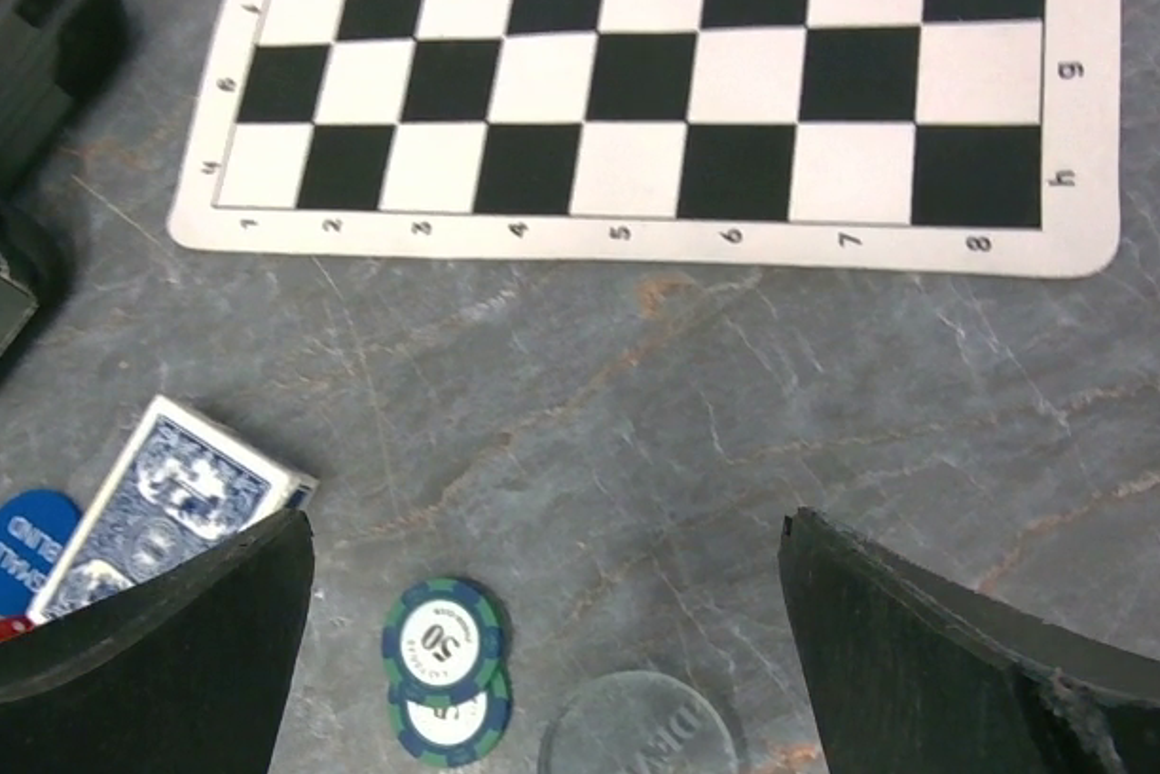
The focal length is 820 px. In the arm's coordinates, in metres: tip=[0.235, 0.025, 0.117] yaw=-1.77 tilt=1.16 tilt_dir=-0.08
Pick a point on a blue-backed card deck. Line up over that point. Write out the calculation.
Blue-backed card deck: at (192, 486)
Spot straight below the gripper: (638, 574)
Offset right in the image ≈ -0.148 m
Offset up in the image ≈ 0.030 m
Image right, in the arm's axes = (cos(yaw), sin(yaw)) = (cos(-1.77), sin(-1.77)) = (-0.198, -0.980)
Image up, in the arm's axes = (-sin(yaw), cos(yaw)) = (0.980, -0.198)
Move = offset right × image right + offset up × image up = -0.148 × (-0.198, -0.980) + 0.030 × (0.980, -0.198) = (0.059, 0.139) m
Goal = tip + move = (0.235, 0.025) + (0.059, 0.139) = (0.294, 0.164) m
Length of the move = √(0.059² + 0.139²) = 0.151 m
Lined up to begin with (within 0.02 m)? 0.151 ≥ 0.02, so no
